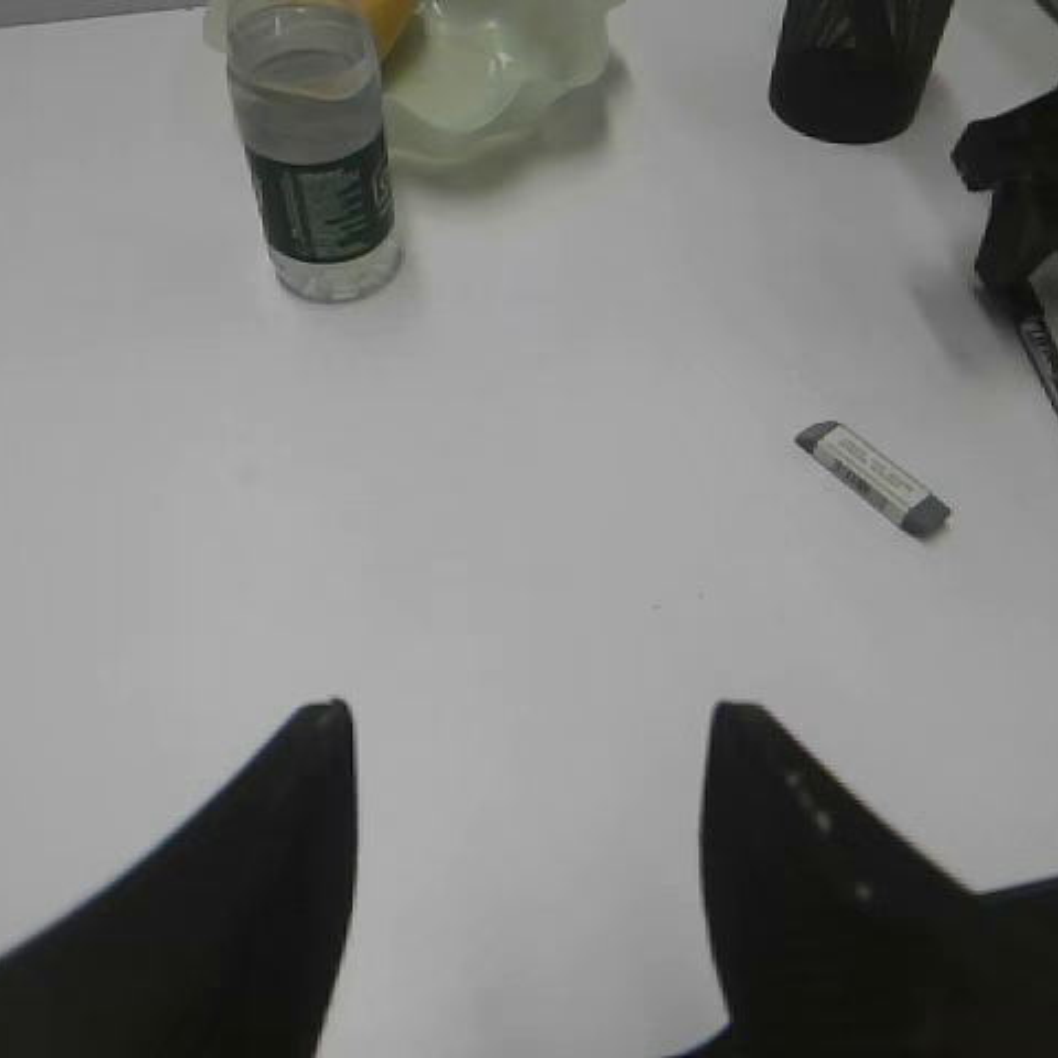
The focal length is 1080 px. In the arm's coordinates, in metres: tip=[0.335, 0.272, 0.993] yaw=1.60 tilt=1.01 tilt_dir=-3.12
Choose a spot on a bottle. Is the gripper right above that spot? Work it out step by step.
Bottle: at (305, 67)
Spot straight below the gripper: below the image
Offset right in the image ≈ -0.077 m
Offset up in the image ≈ 0.326 m
Image right, in the arm's axes = (cos(yaw), sin(yaw)) = (cos(1.60), sin(1.60)) = (-0.029, 1.000)
Image up, in the arm's axes = (-sin(yaw), cos(yaw)) = (-1.000, -0.029)
Move = offset right × image right + offset up × image up = -0.077 × (-0.029, 1.000) + 0.326 × (-1.000, -0.029) = (-0.324, -0.086) m
Target = tip + move = (0.335, 0.272) + (-0.324, -0.086) = (0.011, 0.186) m
Distance to move = √((-0.324)² + (-0.086)²) = 0.335 m
Lined up (within 0.02 m)? 0.335 ≥ 0.02, so no
